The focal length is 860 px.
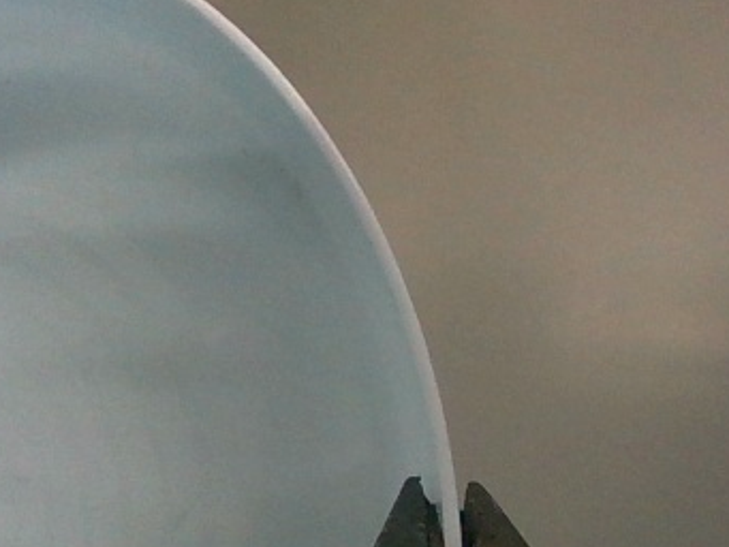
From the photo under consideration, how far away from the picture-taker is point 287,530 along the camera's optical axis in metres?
0.114

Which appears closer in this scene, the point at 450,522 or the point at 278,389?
the point at 450,522

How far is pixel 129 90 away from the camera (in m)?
0.123

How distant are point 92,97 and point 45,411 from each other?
1.91 inches

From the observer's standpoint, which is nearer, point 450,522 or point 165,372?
point 450,522

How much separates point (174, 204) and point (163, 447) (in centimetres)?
3.5

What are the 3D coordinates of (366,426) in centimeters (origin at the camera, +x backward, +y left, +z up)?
(-10.4, 0.0, -1.9)

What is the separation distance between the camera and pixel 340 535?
0.110m

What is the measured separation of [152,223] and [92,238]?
0.46 inches

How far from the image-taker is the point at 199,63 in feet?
0.370

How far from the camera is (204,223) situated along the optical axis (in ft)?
0.400

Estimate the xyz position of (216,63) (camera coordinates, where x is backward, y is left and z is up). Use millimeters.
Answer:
(-109, 19, 26)

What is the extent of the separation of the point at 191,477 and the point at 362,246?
0.152 ft

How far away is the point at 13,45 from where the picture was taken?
0.129m

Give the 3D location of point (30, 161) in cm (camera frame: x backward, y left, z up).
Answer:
(-13.6, 5.3, 1.8)

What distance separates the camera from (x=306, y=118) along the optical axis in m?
0.094

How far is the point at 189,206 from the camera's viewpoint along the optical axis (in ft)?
0.404

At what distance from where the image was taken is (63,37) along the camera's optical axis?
4.90 inches
